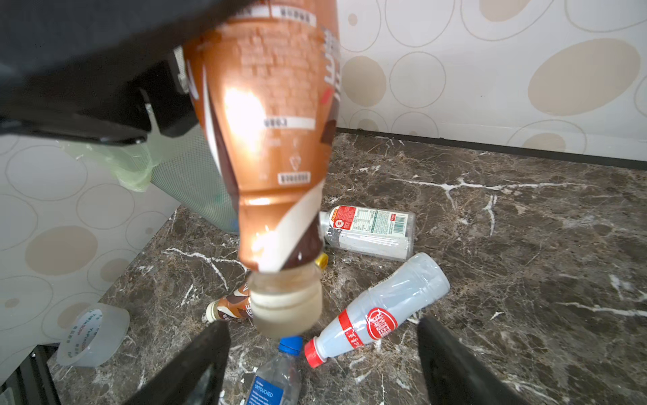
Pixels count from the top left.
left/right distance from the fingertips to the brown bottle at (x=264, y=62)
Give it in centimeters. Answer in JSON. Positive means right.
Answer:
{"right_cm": -1.9}
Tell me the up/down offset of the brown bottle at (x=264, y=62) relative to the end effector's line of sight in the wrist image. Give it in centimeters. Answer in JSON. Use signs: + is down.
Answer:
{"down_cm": -9.2}
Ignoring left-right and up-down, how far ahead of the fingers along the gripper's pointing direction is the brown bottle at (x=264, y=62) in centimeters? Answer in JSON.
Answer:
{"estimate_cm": 1.8}
